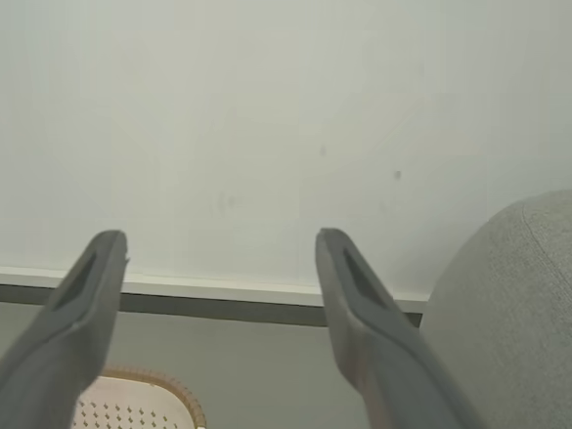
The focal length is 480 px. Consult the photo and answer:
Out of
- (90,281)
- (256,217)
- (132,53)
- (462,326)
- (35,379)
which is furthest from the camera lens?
(256,217)

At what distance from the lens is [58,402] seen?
7.6 cm

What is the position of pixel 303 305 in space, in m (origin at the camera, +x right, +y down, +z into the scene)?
(0.023, 0.122, 0.647)

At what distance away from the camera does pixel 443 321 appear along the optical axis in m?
0.45

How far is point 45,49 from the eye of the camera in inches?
19.16

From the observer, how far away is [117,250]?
0.10m

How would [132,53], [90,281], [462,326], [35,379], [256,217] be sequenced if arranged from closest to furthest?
[35,379] < [90,281] < [462,326] < [132,53] < [256,217]

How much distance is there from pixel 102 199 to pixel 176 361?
228 mm

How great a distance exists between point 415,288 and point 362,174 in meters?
0.18

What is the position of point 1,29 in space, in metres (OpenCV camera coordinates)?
(-0.296, -0.194, 0.476)

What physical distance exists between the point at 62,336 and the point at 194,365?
1.812 ft

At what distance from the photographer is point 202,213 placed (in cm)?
58.8

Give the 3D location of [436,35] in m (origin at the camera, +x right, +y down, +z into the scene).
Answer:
(0.145, -0.174, 0.486)

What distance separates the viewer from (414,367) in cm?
7.8

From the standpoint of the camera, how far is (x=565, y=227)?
0.36m

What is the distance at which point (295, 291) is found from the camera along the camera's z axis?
637 mm

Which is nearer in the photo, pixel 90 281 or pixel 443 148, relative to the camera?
pixel 90 281

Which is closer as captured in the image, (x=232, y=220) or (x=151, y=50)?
(x=151, y=50)

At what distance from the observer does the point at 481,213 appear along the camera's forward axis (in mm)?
587

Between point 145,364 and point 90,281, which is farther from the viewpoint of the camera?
point 145,364

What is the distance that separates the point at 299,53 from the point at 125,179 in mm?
249

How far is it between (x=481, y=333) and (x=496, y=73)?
271 mm

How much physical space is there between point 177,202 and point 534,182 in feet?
1.35
